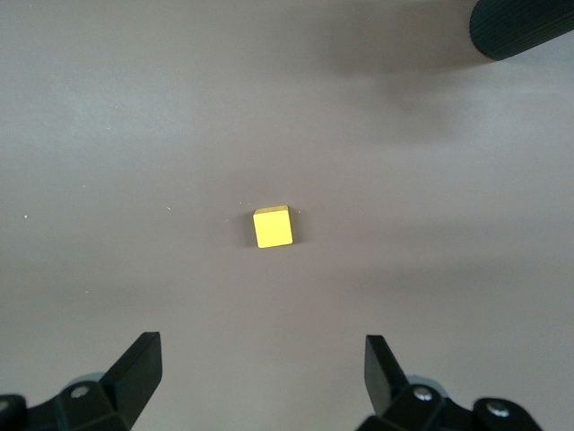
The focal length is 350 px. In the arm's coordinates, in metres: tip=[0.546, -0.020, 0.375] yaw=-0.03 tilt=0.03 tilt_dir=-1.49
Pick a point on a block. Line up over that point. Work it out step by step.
Block: pixel (273, 227)
Spot straight below the gripper: (278, 225)
Error right in the image ≈ -0.007 m
Error up in the image ≈ -0.002 m
Image right, in the arm's axes = (cos(yaw), sin(yaw)) = (cos(-0.03), sin(-0.03)) = (1.000, -0.030)
Image up, in the arm's axes = (-sin(yaw), cos(yaw)) = (0.030, 1.000)
Move = error right × image right + error up × image up = -0.007 × (1.000, -0.030) + (-0.002) × (0.030, 1.000) = (-0.007, -0.002) m
Goal = tip + move = (0.546, -0.020) + (-0.007, -0.002) = (0.539, -0.022) m
Length of the move = √((-0.007)² + (-0.002)²) = 0.007 m
Lined up to begin with (within 0.02 m)? 0.007 < 0.02, so yes
